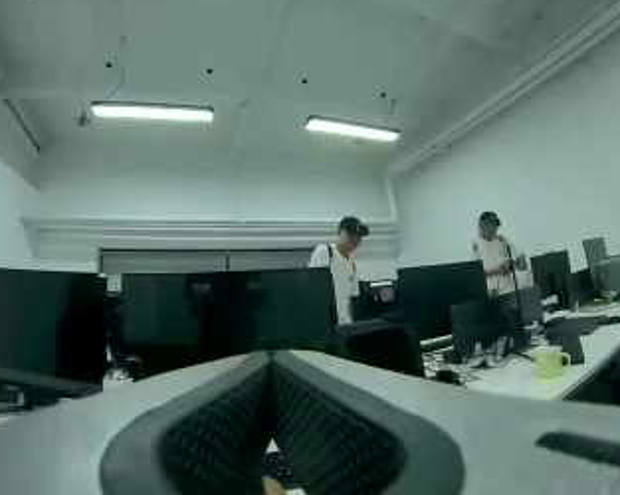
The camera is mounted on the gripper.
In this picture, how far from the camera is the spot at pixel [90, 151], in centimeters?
It's about 333.3 centimeters away.
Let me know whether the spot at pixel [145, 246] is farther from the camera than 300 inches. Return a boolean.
false
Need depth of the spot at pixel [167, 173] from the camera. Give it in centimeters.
Maybe 369.9 centimeters.
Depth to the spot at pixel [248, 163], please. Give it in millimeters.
4100 millimeters.
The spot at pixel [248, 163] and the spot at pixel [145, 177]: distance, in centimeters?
Roughly 147.1 centimeters in a straight line.
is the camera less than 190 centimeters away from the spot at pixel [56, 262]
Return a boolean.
false
